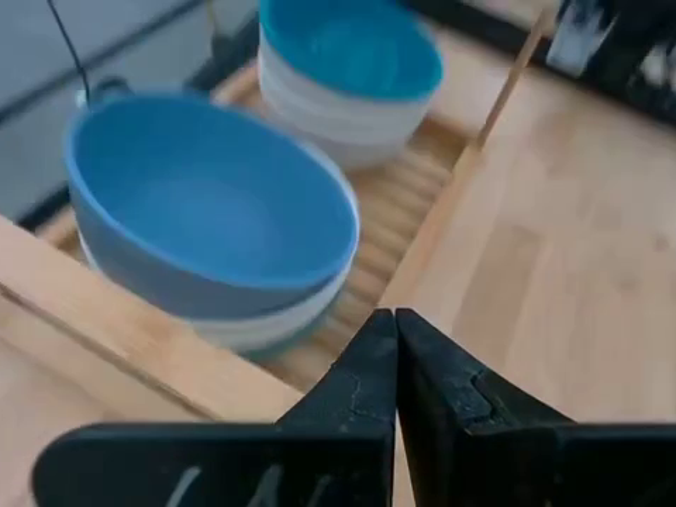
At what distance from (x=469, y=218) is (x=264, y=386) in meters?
0.329

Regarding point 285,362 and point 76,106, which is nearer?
point 285,362

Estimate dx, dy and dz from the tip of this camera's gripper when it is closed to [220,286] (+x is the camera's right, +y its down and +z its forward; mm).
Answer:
(-61, -7, 76)

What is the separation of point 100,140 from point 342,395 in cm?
20.7

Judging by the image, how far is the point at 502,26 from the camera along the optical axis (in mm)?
629

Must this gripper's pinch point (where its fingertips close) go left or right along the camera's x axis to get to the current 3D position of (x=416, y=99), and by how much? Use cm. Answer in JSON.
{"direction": "right", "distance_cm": 4.4}

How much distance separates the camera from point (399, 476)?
0.289 metres

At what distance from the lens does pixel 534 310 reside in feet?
1.250

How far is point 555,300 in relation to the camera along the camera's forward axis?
0.390 meters

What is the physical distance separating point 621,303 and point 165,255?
15.54 inches

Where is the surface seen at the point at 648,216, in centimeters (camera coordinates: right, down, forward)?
(33.3, -4.0, 47.4)

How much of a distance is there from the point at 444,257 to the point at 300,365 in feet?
0.535

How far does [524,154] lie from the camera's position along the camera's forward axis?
501 mm

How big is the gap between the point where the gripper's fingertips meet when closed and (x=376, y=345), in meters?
0.026

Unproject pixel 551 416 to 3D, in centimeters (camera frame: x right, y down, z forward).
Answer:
(2.8, 2.2, 5.9)

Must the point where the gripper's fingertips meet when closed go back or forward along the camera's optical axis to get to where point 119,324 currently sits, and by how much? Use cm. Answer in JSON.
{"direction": "forward", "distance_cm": 4.1}

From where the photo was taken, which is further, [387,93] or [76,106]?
[76,106]

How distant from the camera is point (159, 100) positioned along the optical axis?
0.246 m

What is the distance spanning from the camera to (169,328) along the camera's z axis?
152 mm

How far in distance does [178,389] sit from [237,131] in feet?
0.575

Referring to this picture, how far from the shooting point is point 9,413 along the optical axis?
275mm

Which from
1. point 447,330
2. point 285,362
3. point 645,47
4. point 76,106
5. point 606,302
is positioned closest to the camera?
point 285,362

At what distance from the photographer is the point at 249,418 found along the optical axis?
0.141 metres

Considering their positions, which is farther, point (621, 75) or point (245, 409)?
point (621, 75)

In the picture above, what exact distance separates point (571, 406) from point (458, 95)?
0.373m

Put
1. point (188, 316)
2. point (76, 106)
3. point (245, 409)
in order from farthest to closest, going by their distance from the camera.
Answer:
point (76, 106) → point (188, 316) → point (245, 409)

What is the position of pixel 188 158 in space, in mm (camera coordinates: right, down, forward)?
(-86, -55, 266)
